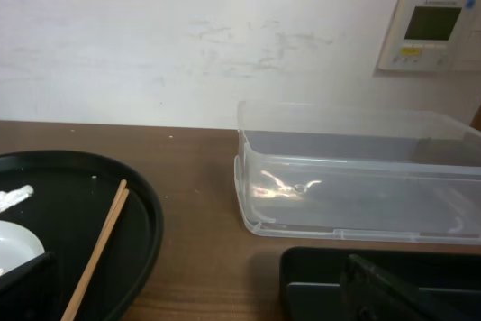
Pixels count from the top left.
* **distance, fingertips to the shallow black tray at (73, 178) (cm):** 38
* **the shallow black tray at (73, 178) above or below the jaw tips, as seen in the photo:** above
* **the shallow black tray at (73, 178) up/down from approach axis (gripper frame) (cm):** down: 13
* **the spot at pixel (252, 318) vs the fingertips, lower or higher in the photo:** lower
